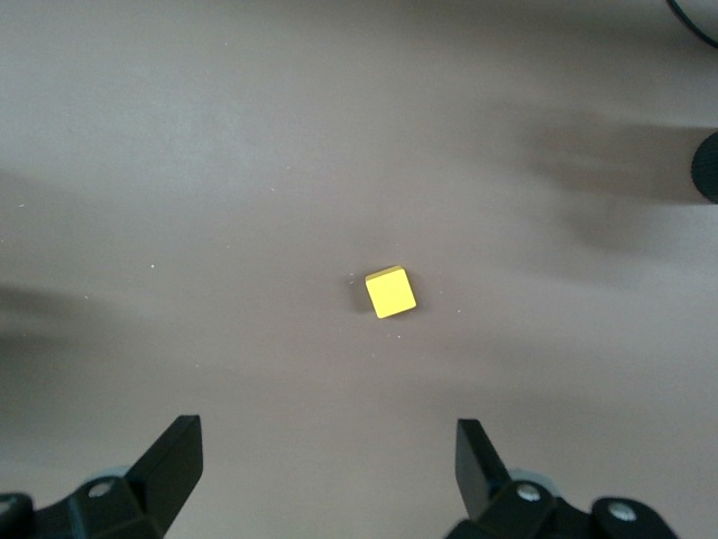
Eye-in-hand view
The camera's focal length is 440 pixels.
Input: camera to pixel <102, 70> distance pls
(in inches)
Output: 21.7
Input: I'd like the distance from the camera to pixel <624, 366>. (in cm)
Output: 58.3
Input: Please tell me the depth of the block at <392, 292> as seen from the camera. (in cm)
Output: 52.7
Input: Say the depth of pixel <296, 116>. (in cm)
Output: 55.4
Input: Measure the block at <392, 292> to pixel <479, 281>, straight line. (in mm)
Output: 128
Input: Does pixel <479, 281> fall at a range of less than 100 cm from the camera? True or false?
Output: true
